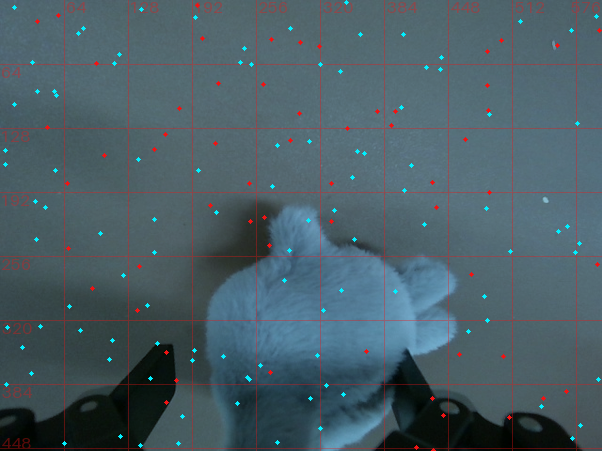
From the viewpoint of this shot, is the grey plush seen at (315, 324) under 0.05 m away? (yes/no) no
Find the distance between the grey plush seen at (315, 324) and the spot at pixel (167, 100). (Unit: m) 0.105
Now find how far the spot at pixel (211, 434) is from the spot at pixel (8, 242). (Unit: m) 0.128
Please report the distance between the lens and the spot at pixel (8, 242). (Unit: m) 0.142
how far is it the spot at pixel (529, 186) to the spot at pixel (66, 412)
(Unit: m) 0.233
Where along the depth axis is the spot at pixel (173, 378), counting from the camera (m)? 0.151
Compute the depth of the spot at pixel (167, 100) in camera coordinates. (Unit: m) 0.146
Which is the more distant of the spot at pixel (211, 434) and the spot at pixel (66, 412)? spot at pixel (211, 434)
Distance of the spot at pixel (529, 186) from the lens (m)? 0.204
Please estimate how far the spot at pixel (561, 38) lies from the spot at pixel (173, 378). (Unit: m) 0.251
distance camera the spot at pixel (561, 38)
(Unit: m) 0.189
